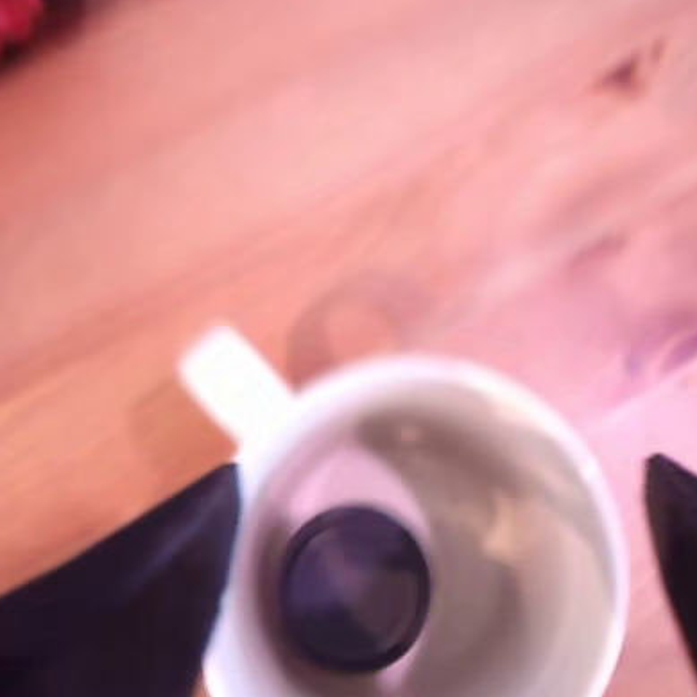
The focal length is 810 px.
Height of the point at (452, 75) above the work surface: 0.0 centimeters
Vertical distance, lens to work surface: 23.8 centimeters
